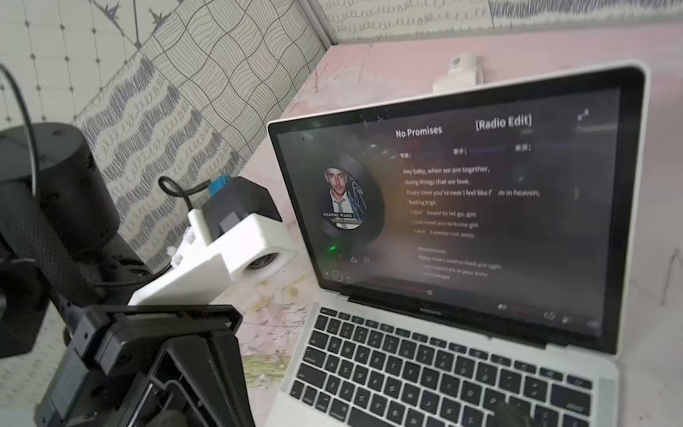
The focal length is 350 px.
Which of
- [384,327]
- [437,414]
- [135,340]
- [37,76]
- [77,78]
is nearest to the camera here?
[135,340]

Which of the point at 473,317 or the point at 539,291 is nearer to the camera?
the point at 539,291

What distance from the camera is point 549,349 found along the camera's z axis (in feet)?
0.969

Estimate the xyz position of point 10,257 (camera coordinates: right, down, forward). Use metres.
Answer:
(-0.194, 0.024, 0.199)

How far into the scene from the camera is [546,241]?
260mm

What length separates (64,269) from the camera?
192 millimetres

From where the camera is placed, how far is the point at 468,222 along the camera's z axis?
0.289 meters

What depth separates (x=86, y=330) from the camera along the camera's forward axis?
0.160m

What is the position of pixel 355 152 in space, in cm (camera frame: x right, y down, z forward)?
(1.2, -5.1, 31.8)

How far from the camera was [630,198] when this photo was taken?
0.219m

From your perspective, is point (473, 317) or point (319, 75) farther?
point (319, 75)

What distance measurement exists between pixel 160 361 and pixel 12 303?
11.9 cm

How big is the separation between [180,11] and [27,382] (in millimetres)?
672

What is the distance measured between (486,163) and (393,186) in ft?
0.265

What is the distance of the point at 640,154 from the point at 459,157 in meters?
0.104

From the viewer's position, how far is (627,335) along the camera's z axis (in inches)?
10.93

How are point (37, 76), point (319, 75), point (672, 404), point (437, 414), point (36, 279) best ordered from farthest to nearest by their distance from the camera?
point (319, 75) > point (37, 76) > point (437, 414) > point (672, 404) > point (36, 279)

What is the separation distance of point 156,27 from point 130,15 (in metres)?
0.041

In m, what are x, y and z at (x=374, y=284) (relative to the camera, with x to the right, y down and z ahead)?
(0.036, 0.074, 0.389)

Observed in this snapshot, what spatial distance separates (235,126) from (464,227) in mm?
592

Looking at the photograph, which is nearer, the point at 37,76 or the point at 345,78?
the point at 37,76

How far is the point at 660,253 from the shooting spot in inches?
11.69

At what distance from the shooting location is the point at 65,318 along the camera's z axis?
205 millimetres
